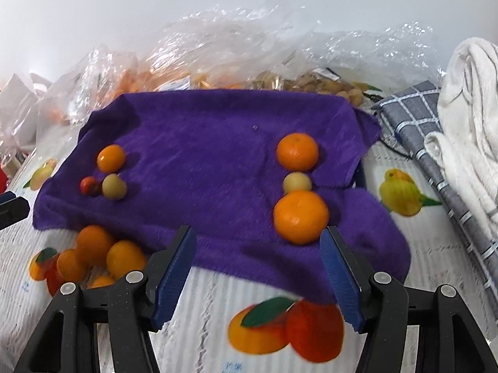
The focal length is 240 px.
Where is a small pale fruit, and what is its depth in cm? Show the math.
Pixel: (297, 183)
Edge pixels: (282, 184), (310, 180)
Apparent span = sqrt((310 - 282)**2 + (184 - 180)**2) = 28 px
Actual span ~ 2.5 cm
Distance from the camera = focal length * actual span / apparent span = 240 * 2.5 / 28 = 21.4 cm
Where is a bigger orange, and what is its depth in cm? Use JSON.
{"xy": [300, 216], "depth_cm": 16.9}
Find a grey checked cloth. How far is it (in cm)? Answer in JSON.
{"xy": [459, 204], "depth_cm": 16.8}
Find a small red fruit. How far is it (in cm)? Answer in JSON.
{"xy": [90, 186], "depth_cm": 21.9}
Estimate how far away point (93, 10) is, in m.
0.318
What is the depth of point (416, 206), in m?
0.203
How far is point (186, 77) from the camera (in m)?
0.326
